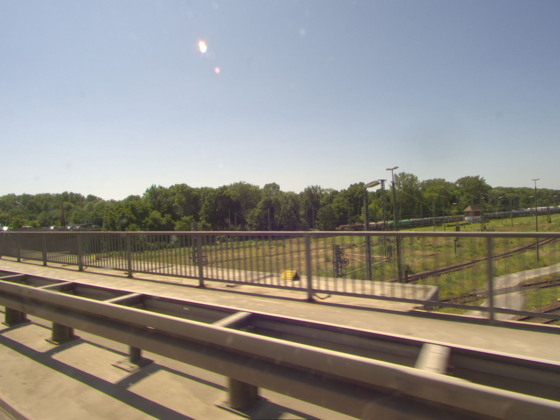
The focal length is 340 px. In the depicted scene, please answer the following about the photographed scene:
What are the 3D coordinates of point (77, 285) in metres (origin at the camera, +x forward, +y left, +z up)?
(7.30, 4.30, -1.53)

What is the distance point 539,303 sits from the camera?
32501 mm

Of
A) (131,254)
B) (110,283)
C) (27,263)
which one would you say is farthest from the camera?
(27,263)

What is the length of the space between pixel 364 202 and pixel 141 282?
1057cm

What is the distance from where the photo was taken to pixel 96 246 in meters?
8.70

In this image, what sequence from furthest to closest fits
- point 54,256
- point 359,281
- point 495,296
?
point 359,281 > point 495,296 > point 54,256

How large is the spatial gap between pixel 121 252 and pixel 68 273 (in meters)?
2.17

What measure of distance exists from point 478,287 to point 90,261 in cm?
4299

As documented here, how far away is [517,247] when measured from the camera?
7700cm

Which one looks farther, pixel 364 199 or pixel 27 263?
pixel 364 199

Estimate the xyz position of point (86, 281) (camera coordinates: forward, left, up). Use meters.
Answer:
(7.74, 4.35, -1.54)

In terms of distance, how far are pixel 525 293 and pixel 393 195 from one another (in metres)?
22.1

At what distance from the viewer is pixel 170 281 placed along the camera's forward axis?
24.2 feet

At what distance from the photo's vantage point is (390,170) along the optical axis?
90.6ft

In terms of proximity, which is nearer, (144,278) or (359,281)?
(144,278)

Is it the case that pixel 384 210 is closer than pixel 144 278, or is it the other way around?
pixel 144 278

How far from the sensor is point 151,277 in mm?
7914

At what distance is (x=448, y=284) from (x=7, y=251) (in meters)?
42.5

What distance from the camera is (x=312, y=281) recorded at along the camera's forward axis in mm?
44210

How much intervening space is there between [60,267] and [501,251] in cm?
8137

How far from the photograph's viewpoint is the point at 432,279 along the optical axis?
40765mm

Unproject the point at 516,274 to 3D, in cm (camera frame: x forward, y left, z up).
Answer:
(4806, -3329, -867)

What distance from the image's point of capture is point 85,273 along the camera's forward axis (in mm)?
8782
